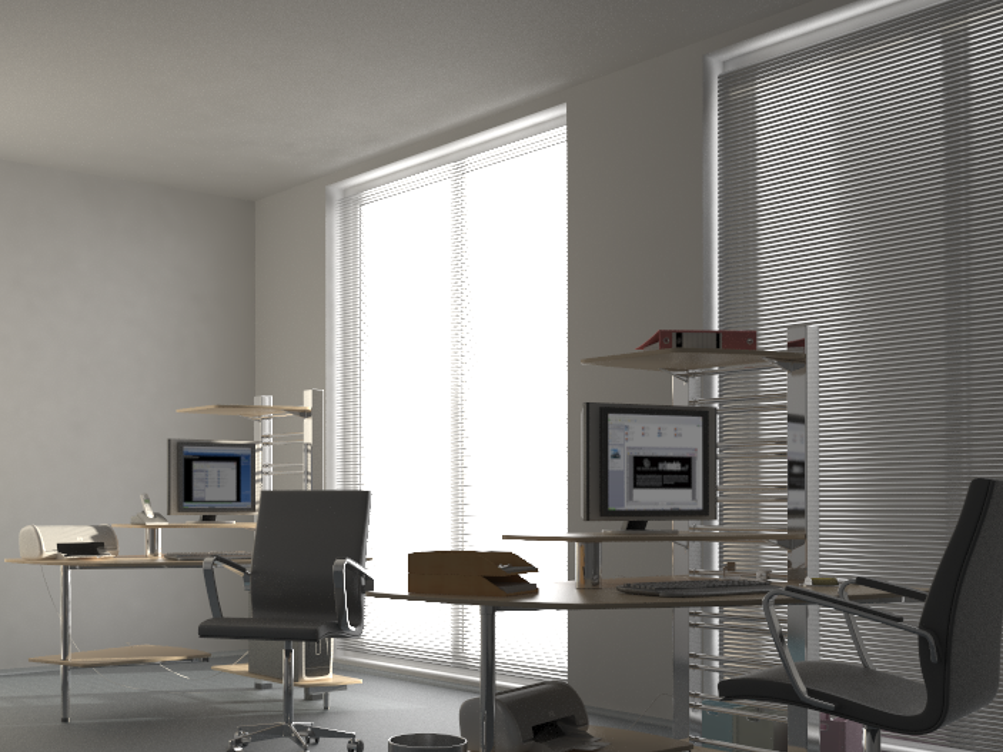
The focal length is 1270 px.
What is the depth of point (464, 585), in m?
3.627
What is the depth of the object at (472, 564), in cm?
365.7
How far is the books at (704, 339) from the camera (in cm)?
419.9
